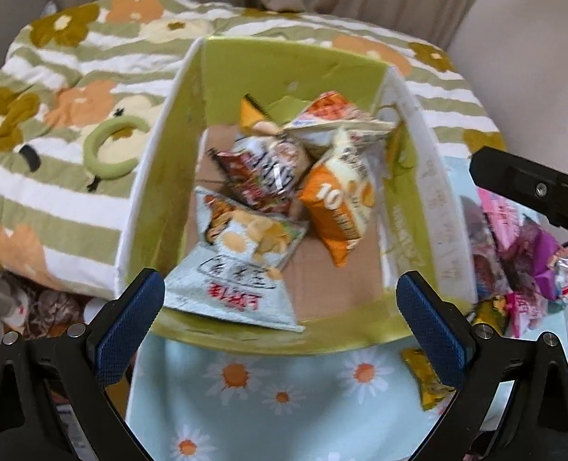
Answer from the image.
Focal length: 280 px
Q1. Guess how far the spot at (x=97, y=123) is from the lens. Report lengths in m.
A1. The depth is 0.527 m.

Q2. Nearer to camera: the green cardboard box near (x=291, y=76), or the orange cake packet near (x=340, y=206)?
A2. The orange cake packet, it seems.

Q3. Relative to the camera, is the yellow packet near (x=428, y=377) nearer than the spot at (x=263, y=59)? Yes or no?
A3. yes

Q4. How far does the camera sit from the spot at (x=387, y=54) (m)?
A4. 0.759 m, roughly.

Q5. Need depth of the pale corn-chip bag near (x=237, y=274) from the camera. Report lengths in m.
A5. Roughly 0.197 m.

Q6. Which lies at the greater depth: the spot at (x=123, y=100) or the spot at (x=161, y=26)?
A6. the spot at (x=161, y=26)

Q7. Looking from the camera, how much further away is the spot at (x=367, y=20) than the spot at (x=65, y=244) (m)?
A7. 0.510 m.

